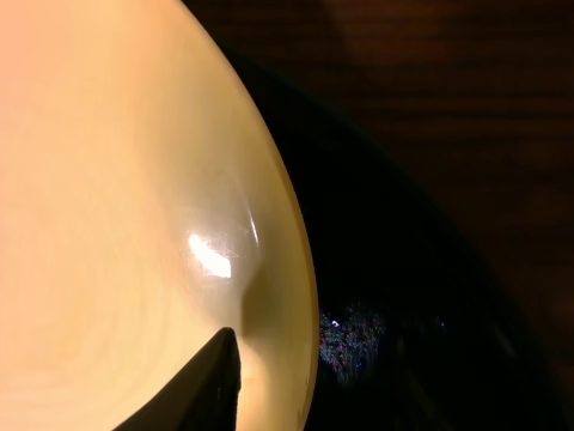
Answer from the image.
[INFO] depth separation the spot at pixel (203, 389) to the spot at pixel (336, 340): 0.042 meters
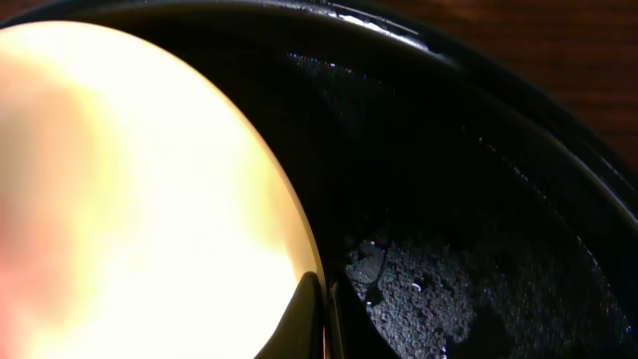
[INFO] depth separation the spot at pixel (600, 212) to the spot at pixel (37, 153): 0.032 meters
